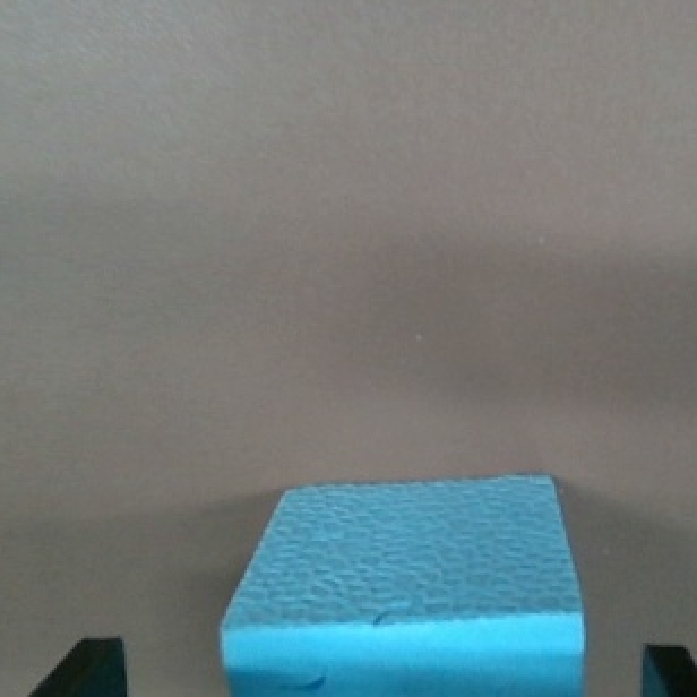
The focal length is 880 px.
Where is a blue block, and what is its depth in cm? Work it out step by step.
Position in the image: (406, 618)
Opposite edges: (232, 688), (581, 679)
Size in the image = √((581 − 232)² + (688 − 679)²) = 349 px
True size ≈ 5.5 cm
Distance = focal length × true size / size in the image = 880 × 5.5 / 349 = 13.9 cm
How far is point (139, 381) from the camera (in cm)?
18.6
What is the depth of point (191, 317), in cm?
18.3
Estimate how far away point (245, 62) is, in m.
0.171
